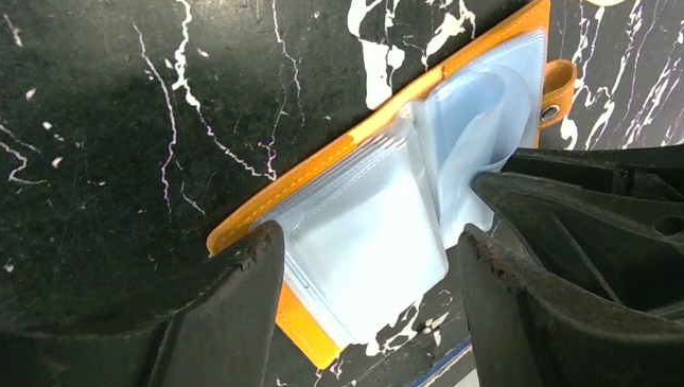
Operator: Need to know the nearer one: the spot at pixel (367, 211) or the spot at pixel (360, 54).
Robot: The spot at pixel (360, 54)
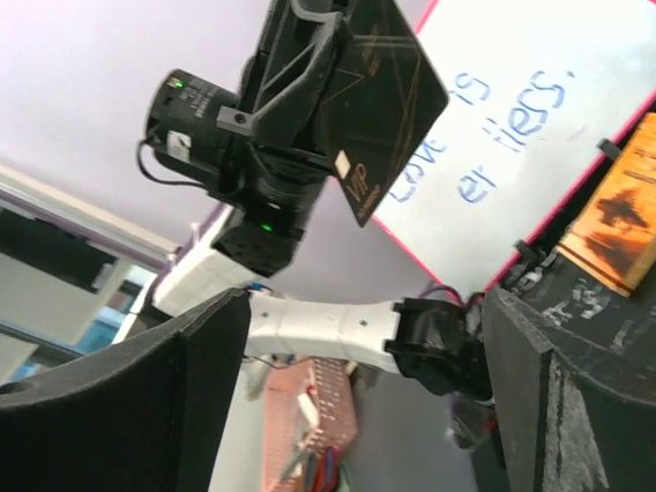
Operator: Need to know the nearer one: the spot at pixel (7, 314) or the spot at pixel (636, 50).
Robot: The spot at pixel (636, 50)
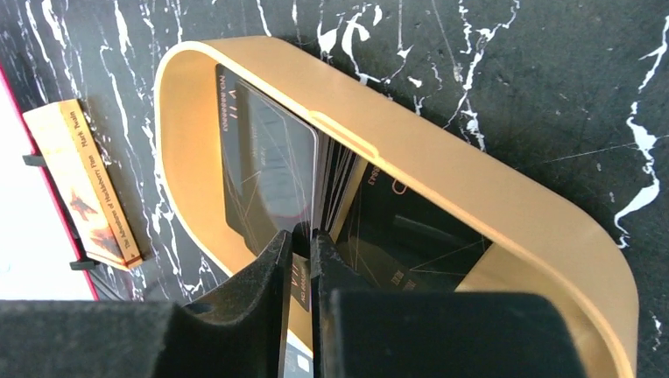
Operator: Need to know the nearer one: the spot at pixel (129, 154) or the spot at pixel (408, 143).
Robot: The spot at pixel (408, 143)
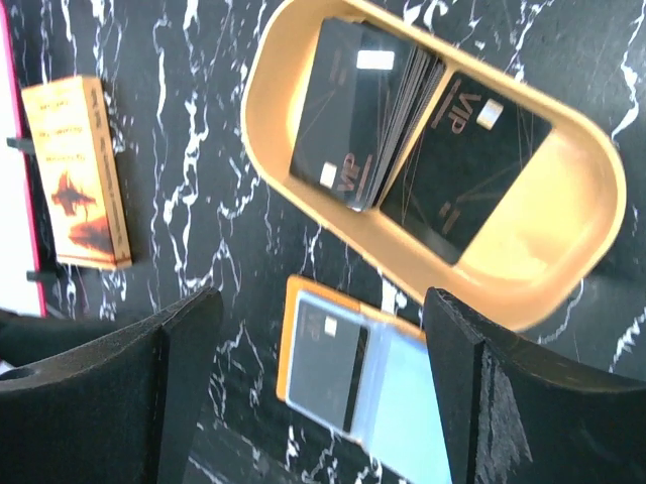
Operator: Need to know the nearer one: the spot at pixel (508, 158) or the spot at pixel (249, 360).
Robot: The spot at pixel (508, 158)
